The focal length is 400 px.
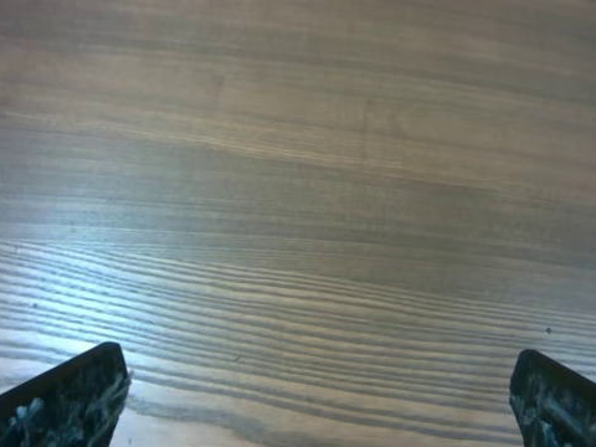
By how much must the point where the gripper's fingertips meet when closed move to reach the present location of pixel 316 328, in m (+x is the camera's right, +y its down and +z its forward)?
(0.010, 0.055, 0.246)

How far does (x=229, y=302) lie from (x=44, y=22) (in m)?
0.388

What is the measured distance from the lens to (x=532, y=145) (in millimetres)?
451

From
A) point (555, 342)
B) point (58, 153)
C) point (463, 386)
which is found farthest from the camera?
point (58, 153)

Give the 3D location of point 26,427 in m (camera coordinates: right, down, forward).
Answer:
(-0.043, 0.033, 0.067)

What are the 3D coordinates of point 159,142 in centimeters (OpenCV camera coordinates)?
(-13.7, -8.1, 41.0)

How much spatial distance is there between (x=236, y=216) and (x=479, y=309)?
241mm

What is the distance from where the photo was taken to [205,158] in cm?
40.6

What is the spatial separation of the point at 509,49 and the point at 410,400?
0.472 m

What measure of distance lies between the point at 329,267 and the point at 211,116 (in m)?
0.204

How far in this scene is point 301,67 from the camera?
0.472 metres

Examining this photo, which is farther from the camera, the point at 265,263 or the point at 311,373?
the point at 265,263

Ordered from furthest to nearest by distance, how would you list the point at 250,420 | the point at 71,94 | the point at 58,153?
the point at 71,94 → the point at 58,153 → the point at 250,420

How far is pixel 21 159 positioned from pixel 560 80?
0.627 metres

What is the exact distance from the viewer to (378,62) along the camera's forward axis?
1.601ft

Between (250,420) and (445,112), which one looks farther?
(445,112)

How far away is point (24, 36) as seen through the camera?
1.495 ft

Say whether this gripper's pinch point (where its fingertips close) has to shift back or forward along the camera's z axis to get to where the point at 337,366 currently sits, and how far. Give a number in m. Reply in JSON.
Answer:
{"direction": "forward", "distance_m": 0.234}

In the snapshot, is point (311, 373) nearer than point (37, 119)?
Yes

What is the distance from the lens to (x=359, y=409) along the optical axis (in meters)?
0.316

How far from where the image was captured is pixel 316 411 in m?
0.313

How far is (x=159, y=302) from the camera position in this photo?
341 mm

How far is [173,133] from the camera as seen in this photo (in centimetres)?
41.6

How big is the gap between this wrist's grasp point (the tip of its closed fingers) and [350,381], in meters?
0.251

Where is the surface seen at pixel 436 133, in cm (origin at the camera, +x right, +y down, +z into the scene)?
(15.7, -10.2, 44.6)

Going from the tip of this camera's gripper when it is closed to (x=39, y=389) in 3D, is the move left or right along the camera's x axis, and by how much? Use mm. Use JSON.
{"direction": "left", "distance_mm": 50}

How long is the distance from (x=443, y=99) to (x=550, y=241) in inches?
7.93
